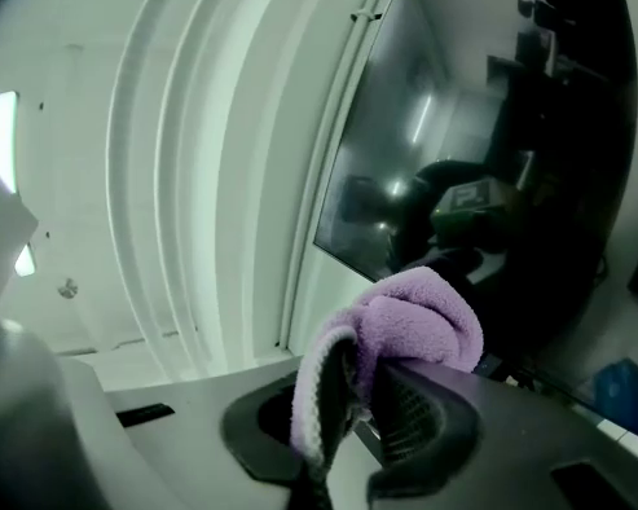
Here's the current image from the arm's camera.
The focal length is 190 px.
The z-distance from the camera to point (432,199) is 10.9 cm.
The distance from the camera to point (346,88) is 63.9 cm.
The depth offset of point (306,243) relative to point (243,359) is -47.6 cm.
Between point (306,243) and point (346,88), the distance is 68.7 cm.
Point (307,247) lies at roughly 91.6 cm from the camera.
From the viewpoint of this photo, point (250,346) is 112.3 cm away.
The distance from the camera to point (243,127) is 74.9 cm.
